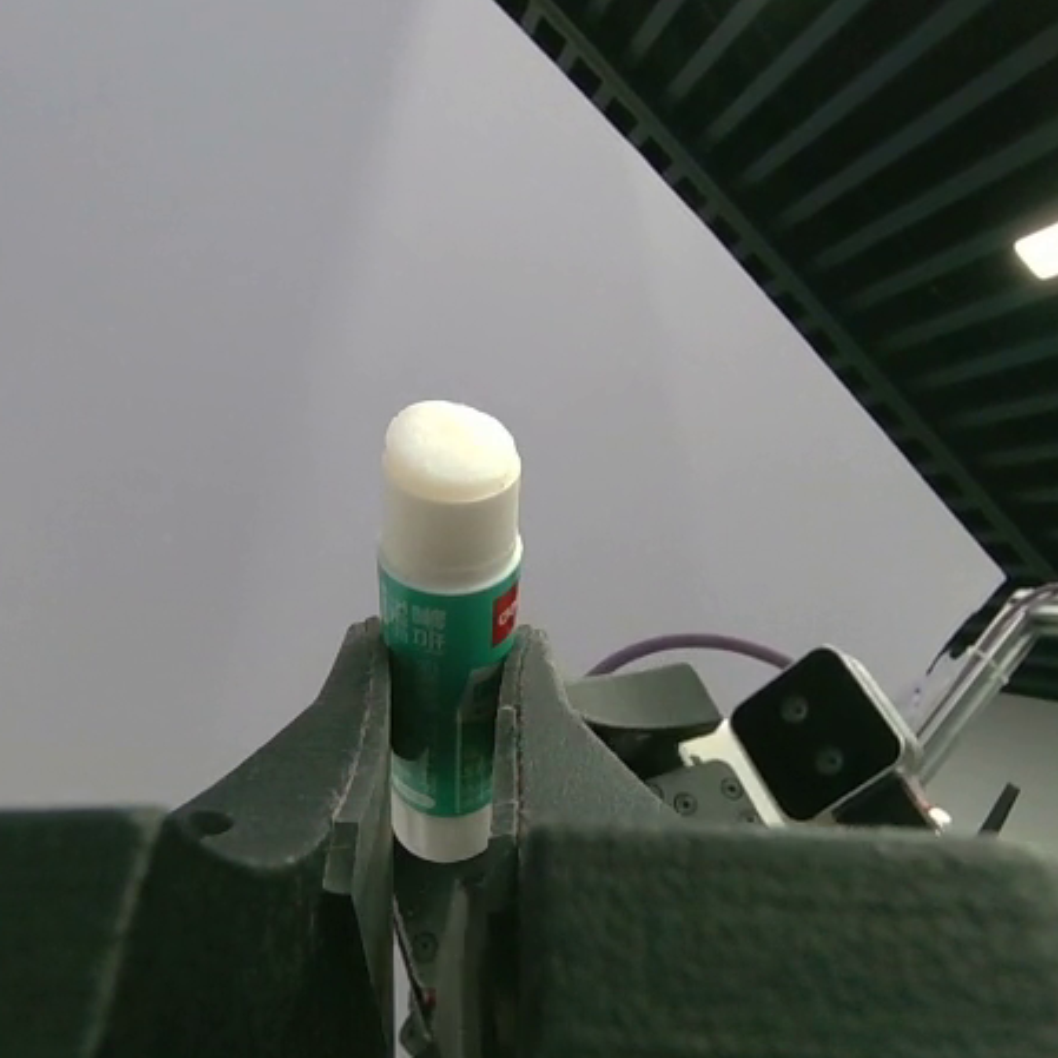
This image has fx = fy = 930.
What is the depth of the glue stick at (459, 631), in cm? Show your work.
Real size ≈ 1.8 cm
Opposite edges: (382, 631), (512, 631)
Size in the image = 512 - 382 = 130 px
Depth = focal length * real size / size in the image = 930 * 1.8 / 130 = 12.9 cm
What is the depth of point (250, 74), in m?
0.78
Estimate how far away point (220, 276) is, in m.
0.77
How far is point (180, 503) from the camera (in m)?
0.76
